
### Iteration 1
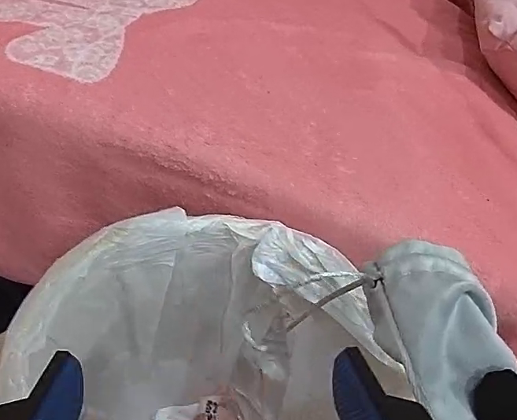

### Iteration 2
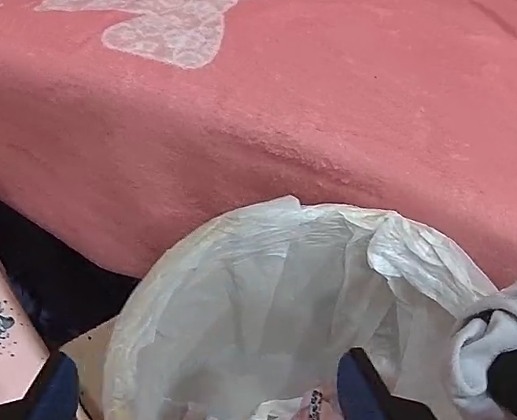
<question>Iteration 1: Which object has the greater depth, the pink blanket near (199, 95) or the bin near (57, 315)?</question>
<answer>the pink blanket</answer>
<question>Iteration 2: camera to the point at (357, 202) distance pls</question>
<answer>34.6 cm</answer>
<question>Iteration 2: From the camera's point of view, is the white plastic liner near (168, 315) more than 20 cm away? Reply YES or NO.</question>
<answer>YES</answer>
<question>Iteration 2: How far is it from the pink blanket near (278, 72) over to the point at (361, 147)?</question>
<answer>10.1 cm</answer>
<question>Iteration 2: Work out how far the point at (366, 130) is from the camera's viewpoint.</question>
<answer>35.2 cm</answer>
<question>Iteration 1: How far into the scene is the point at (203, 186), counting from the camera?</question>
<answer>36.0 cm</answer>
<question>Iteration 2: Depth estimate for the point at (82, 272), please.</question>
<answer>54.9 cm</answer>
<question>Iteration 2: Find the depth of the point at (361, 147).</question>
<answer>34.0 cm</answer>
